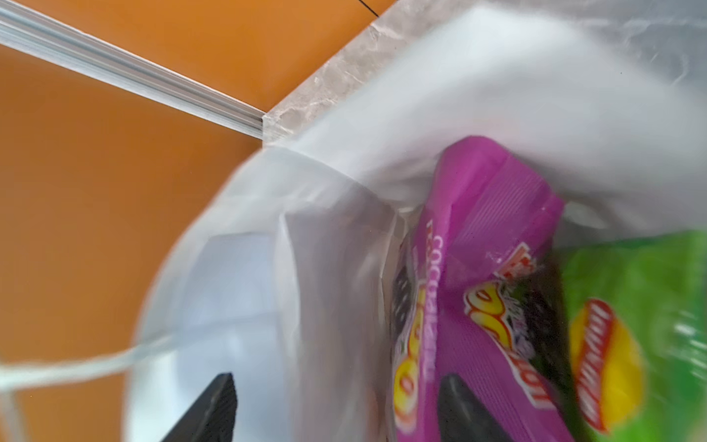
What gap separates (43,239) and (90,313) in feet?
0.373

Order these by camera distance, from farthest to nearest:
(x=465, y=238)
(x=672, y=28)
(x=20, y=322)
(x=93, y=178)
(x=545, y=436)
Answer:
(x=93, y=178)
(x=20, y=322)
(x=672, y=28)
(x=465, y=238)
(x=545, y=436)

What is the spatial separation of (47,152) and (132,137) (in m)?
0.117

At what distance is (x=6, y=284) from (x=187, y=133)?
0.333 metres

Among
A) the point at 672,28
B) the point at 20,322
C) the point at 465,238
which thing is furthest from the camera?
the point at 20,322

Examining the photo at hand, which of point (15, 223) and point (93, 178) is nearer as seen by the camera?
point (15, 223)

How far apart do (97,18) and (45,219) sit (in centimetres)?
28.6

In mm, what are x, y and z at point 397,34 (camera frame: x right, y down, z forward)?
(59, -242, 450)

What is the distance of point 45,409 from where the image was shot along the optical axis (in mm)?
406

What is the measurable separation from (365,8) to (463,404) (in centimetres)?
53.3

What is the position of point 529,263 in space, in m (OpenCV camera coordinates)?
(0.074, 0.016, 0.146)

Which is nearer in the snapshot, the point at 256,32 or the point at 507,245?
the point at 507,245

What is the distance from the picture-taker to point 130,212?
513mm

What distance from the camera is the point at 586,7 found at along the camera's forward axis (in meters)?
0.295

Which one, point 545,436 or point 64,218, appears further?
point 64,218

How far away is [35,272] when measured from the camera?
1.381ft

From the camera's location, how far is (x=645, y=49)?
10.39 inches

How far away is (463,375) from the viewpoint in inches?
4.65

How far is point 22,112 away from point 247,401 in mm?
577

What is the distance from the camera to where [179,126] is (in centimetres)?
59.8

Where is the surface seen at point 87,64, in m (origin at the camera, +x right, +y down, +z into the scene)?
(-0.426, -0.236, 0.495)

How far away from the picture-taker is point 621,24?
0.907 feet

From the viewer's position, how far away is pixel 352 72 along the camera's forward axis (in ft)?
1.650
